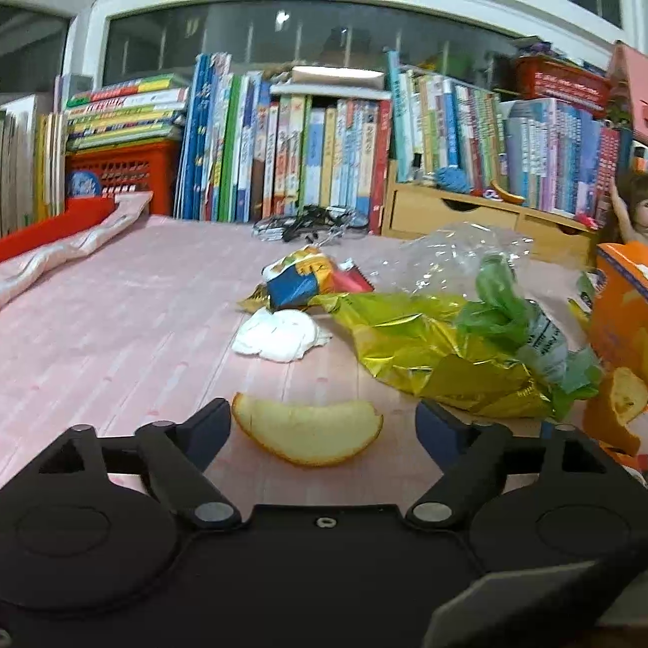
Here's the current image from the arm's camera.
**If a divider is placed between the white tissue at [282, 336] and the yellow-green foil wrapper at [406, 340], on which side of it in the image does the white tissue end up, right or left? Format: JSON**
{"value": "left"}

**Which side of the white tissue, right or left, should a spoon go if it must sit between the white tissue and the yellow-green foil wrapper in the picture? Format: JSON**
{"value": "right"}

